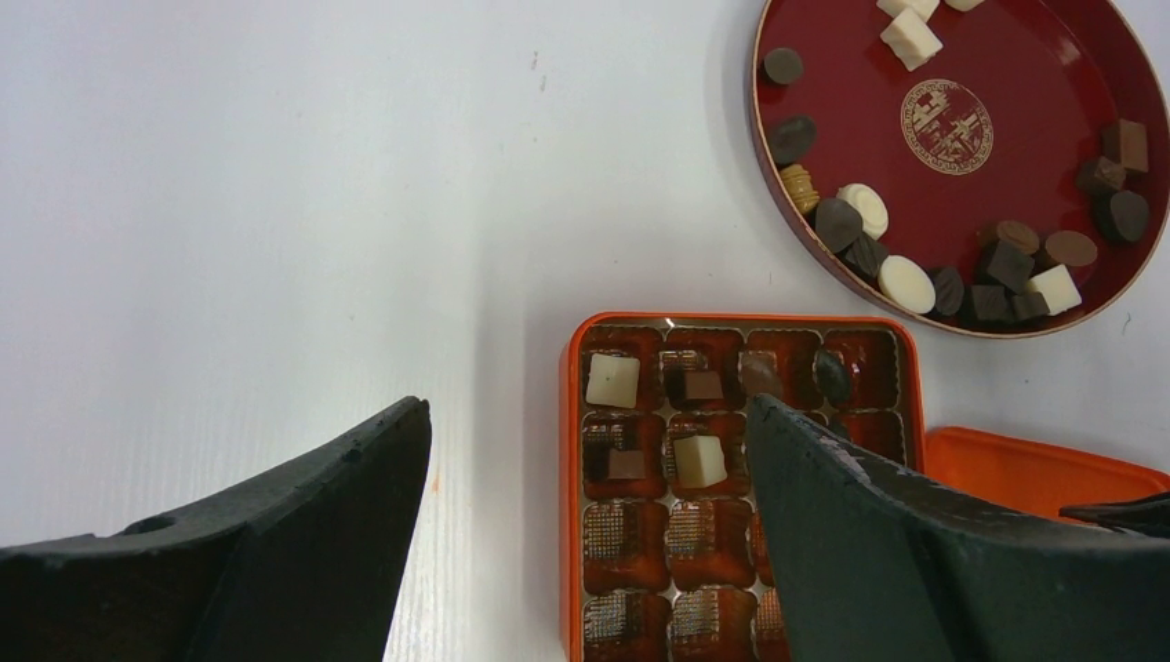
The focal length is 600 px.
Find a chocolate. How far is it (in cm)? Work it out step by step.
Location: (1123, 207)
Edge pixels: (1121, 192), (1121, 242)
Size in pixels = 242 - 192 = 50 px
Physical size ≈ 3.4 cm
Distance = focal length * physical size / size in pixels = 600 * 3.4 / 50 = 40.8 cm
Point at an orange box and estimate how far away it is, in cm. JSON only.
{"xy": [676, 344], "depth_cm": 31.6}
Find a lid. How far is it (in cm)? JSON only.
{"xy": [1034, 476], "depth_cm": 36.8}
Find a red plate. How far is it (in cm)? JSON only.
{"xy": [1042, 72], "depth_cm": 42.3}
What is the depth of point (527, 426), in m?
0.328
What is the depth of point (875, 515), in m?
0.081
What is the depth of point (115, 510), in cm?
29.1
